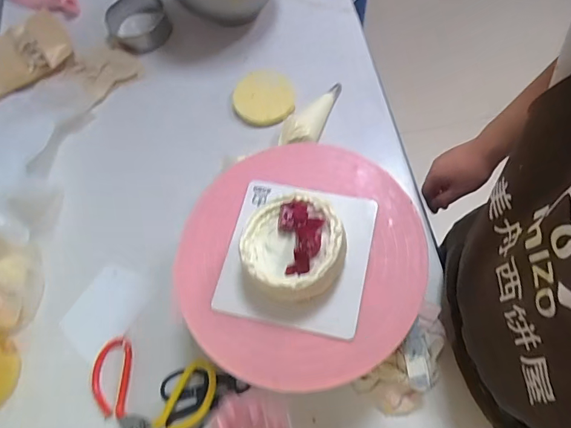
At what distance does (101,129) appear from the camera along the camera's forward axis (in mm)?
765

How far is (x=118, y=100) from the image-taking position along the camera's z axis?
0.766m

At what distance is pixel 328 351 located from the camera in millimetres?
445

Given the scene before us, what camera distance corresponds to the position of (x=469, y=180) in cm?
59.4

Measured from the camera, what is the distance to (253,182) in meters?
0.535

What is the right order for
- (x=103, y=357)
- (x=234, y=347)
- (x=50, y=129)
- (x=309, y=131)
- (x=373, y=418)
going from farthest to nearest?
(x=50, y=129), (x=309, y=131), (x=103, y=357), (x=373, y=418), (x=234, y=347)

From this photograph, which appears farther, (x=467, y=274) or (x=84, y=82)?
(x=84, y=82)

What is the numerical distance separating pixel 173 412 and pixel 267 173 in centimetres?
34.0

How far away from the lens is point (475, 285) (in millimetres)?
389

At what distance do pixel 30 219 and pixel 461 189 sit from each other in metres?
0.655

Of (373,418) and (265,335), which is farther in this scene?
(373,418)

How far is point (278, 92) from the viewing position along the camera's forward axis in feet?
2.419

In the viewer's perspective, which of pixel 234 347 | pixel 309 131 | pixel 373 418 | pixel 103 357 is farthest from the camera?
pixel 309 131

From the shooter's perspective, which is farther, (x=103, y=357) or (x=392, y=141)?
(x=392, y=141)

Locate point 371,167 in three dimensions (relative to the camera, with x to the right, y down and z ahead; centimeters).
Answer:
(11.2, -6.0, 51.9)

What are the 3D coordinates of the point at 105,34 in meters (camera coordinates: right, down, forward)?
(-0.344, -0.350, 0.816)

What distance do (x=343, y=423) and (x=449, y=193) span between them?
1.175 feet

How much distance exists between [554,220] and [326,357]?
0.865 ft

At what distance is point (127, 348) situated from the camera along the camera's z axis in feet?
2.042

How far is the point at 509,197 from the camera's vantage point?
13.44 inches

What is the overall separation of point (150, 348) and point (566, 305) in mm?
538

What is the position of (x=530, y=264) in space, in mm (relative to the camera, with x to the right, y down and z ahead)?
(191, 39, 306)

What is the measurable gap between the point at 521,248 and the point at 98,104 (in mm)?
733
